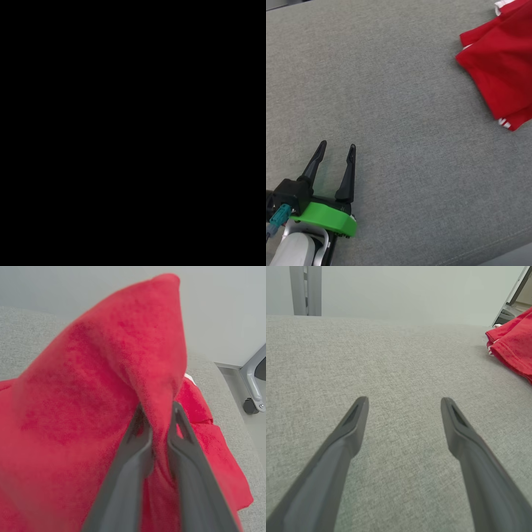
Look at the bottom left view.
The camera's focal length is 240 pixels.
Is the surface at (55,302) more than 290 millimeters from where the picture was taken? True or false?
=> True.
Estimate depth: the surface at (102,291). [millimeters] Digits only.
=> 592
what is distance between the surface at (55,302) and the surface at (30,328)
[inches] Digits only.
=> 13.4
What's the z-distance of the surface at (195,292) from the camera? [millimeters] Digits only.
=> 619
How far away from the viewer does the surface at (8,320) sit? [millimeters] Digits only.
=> 307
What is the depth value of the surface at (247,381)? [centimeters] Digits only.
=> 94.2
